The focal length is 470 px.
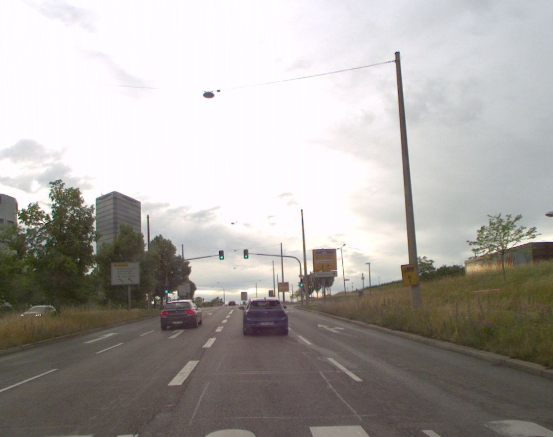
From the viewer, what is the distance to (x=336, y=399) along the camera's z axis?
6.45 metres

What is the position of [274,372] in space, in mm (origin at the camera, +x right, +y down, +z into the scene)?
(-52, 2937, 8684)

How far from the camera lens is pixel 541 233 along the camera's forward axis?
1108 inches

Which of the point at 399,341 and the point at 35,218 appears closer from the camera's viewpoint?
the point at 399,341

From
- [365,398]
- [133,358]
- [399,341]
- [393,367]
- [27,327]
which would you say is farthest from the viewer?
[27,327]

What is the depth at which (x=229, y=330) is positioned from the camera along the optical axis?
1994 cm

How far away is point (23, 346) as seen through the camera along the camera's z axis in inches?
613

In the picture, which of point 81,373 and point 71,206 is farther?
point 71,206

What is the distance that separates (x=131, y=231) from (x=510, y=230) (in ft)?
104

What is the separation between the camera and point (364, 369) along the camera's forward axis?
29.7ft

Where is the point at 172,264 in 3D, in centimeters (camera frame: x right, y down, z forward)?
(-1346, 599, 5966)

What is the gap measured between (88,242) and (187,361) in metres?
19.2

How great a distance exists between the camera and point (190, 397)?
6.51m

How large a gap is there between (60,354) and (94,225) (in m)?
14.6

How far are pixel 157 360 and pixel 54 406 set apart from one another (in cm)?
481

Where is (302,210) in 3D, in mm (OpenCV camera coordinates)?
(3127, -839, 59933)

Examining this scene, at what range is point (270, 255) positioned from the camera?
177ft

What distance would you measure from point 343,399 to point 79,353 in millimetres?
10167

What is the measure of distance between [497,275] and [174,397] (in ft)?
103

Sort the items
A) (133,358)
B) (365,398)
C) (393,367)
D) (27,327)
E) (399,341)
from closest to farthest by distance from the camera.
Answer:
(365,398) → (393,367) → (133,358) → (399,341) → (27,327)

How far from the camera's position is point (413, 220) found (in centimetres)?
2056

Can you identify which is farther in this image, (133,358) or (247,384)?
(133,358)

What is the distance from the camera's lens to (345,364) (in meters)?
9.78
